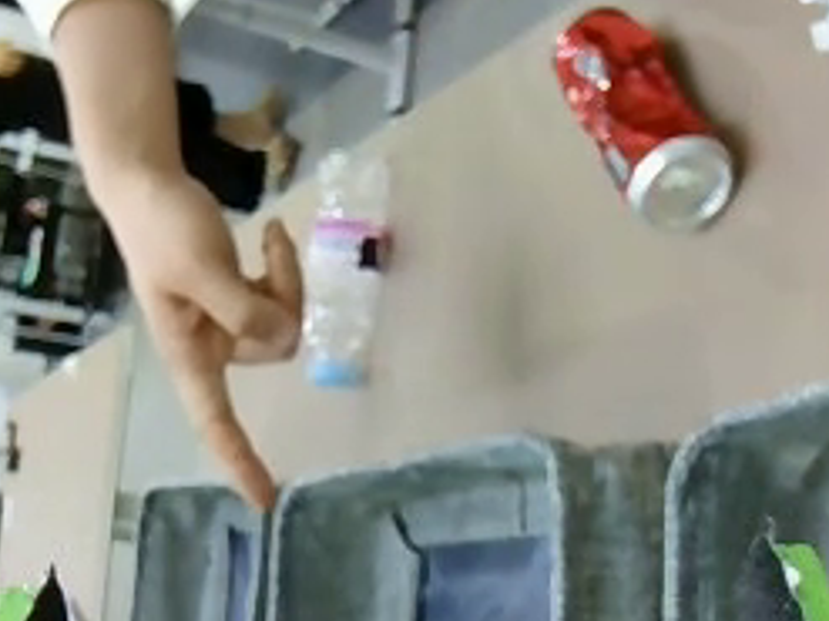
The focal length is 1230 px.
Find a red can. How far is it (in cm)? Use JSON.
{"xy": [659, 146], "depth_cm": 53.4}
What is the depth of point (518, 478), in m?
0.628
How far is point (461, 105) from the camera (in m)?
0.821
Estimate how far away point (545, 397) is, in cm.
66.1
